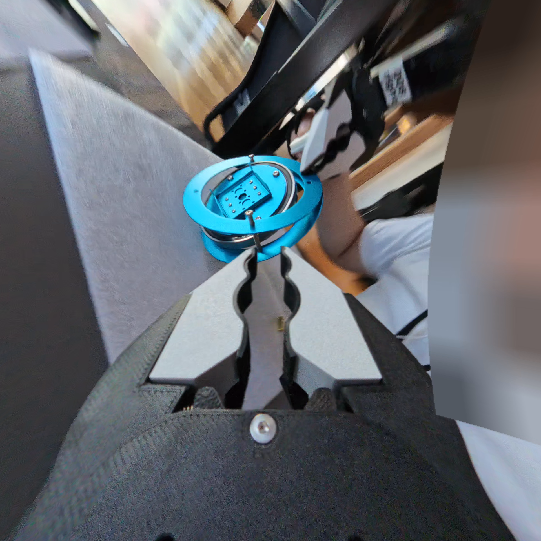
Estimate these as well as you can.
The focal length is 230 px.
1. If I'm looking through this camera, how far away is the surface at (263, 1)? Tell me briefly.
The camera is 4.63 m from the surface at (263, 1).
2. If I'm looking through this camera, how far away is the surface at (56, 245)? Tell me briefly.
The camera is 0.13 m from the surface at (56, 245).
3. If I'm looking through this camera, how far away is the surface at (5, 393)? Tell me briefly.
The camera is 0.09 m from the surface at (5, 393).
